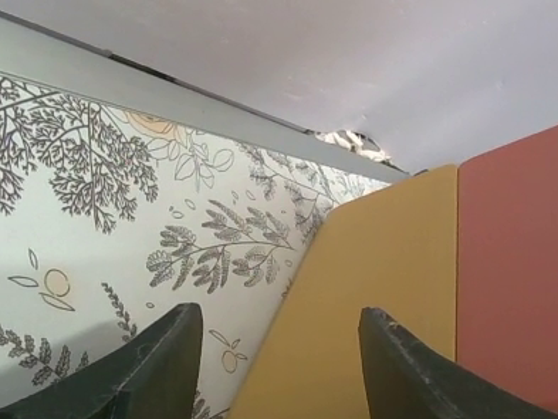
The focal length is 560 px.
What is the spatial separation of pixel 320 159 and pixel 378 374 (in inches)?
10.07

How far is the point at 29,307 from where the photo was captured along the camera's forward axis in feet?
0.424

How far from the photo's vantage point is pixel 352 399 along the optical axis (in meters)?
0.148

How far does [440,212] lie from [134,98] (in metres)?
0.128

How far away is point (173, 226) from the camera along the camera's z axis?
0.190 metres

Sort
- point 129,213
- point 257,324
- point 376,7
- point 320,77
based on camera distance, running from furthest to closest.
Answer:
point 320,77 → point 376,7 → point 257,324 → point 129,213

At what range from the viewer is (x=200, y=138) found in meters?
0.225

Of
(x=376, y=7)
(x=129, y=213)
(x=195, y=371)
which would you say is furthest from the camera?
(x=376, y=7)

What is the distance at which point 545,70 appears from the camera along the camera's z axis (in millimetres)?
425

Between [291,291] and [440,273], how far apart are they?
0.072 metres

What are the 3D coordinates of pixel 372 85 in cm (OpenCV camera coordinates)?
(6.0, -7.8, 36.1)

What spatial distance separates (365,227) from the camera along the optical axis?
24.9cm

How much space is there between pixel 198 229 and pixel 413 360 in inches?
4.53

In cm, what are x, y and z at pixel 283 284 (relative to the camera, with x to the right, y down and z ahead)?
(0.2, 3.3, 24.5)

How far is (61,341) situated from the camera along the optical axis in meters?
0.134

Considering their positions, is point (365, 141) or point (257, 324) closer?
point (257, 324)

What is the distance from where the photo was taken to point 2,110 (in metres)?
0.143

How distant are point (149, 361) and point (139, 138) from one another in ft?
0.347

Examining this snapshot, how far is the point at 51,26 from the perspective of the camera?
0.614ft

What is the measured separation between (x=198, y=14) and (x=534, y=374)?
17.3 cm

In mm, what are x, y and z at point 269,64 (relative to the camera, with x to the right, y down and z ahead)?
(-5, -70, 278)

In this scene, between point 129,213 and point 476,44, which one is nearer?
point 129,213

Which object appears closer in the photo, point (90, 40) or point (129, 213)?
point (129, 213)
